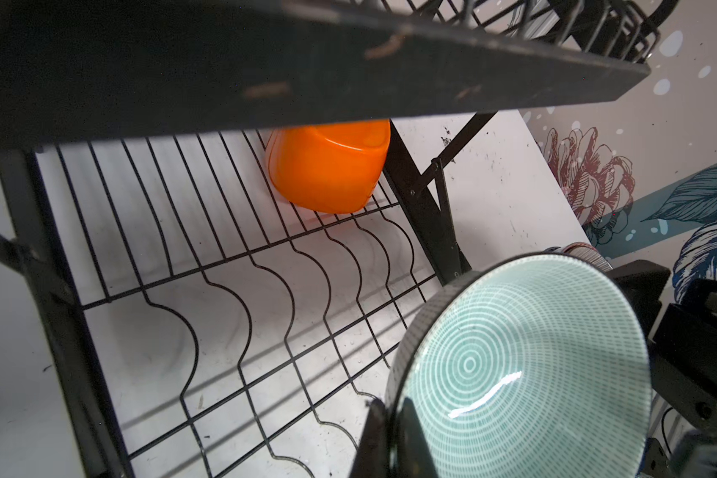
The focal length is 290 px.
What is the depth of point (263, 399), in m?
0.21
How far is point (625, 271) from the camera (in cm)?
18.3
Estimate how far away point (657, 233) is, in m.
0.55
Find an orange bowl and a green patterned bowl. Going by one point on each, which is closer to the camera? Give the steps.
Orange bowl: at (325, 161), depth ≈ 22.9 cm
Green patterned bowl: at (519, 369), depth ≈ 14.3 cm
Comparison: 14.3 < 22.9
Closer: green patterned bowl
